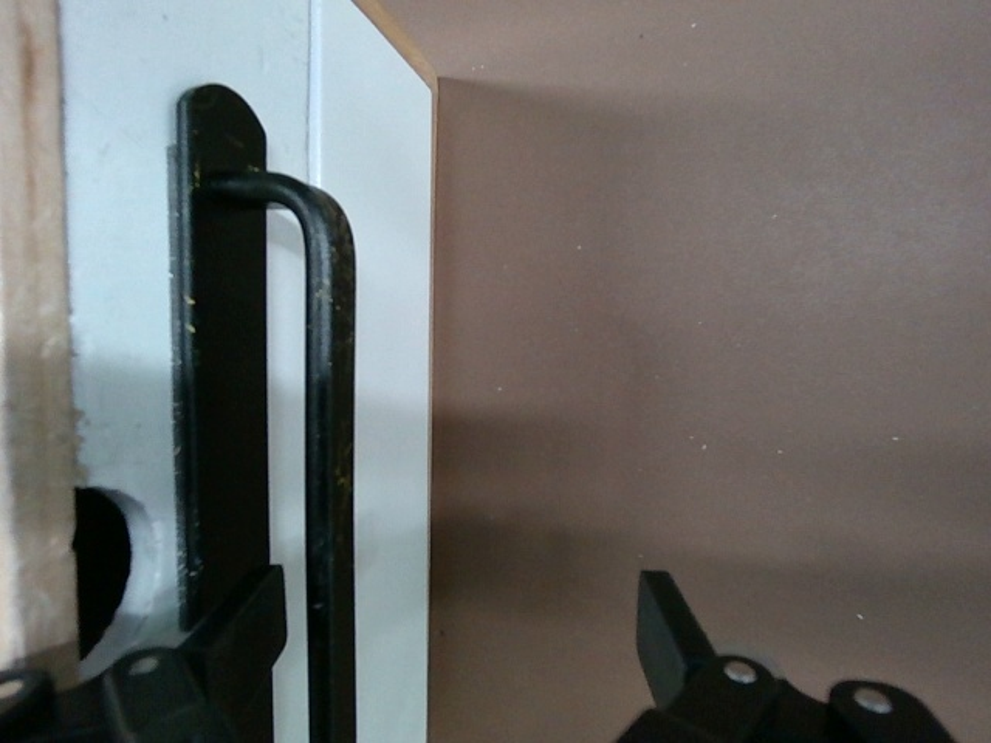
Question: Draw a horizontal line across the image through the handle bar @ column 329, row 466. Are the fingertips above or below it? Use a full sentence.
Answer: The fingertips appear below the handle bar @ column 329, row 466 in the image.

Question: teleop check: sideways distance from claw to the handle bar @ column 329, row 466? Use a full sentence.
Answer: I need to move sideways to line up with the handle bar @ column 329, row 466, and the move is 28 mm to the left.

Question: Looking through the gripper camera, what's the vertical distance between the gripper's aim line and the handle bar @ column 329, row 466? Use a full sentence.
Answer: The gripper's vertical error to the handle bar @ column 329, row 466, expressed in its own frame, is 45 mm up.

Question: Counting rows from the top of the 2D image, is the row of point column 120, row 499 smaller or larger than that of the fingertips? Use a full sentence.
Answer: The row number is smaller for point column 120, row 499.

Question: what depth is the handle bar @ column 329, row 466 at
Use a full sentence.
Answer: Seen from the camera, the handle bar @ column 329, row 466 lies at a depth of 133 mm.

